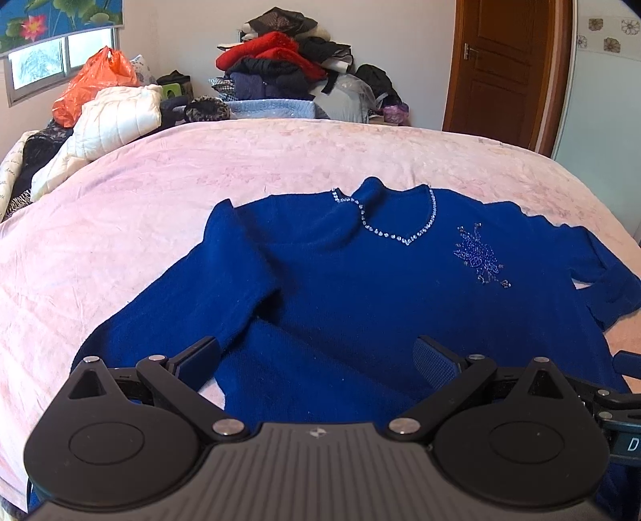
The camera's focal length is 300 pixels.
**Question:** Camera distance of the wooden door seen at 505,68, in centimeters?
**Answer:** 161.1 centimeters

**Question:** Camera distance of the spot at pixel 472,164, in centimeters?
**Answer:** 53.6 centimeters

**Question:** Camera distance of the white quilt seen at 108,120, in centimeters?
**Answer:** 60.9 centimeters

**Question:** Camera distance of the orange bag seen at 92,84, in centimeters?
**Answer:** 68.5 centimeters

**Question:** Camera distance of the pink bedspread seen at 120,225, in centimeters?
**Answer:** 35.0 centimeters

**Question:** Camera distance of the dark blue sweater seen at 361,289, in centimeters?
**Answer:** 26.9 centimeters

